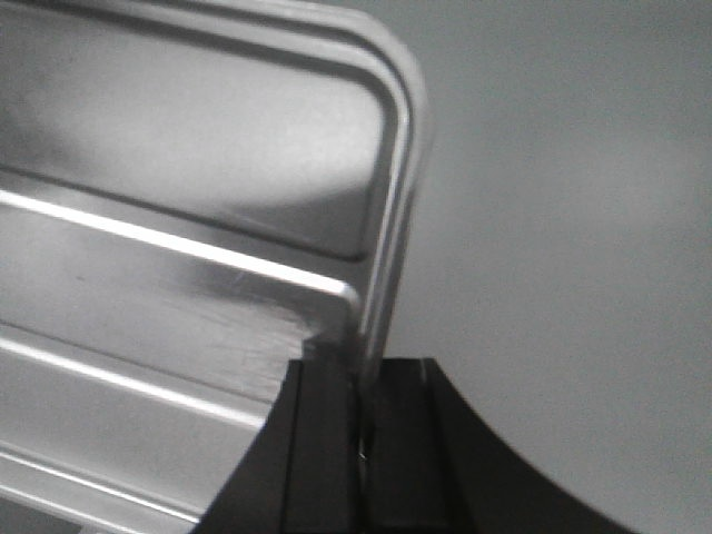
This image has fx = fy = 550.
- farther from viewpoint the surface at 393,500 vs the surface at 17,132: The surface at 17,132.
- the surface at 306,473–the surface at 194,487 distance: 8.7 cm.
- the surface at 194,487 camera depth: 15.0 cm.
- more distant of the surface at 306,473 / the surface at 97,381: The surface at 97,381.
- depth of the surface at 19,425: 15.4 cm.
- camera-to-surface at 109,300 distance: 14.7 cm.
